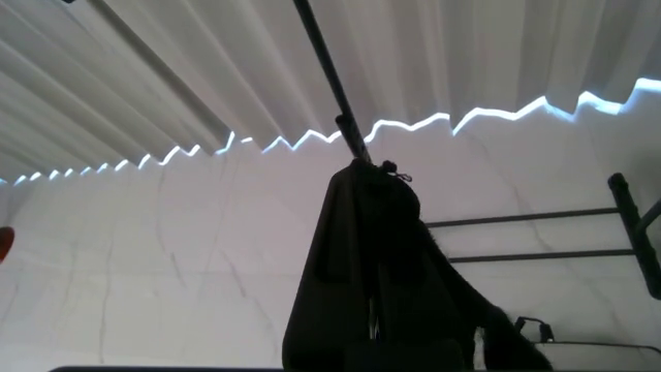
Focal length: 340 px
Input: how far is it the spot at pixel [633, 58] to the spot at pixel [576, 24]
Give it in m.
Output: 0.26
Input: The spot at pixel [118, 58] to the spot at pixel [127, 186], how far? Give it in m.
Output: 0.87
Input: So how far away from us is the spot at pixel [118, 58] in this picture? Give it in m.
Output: 1.40
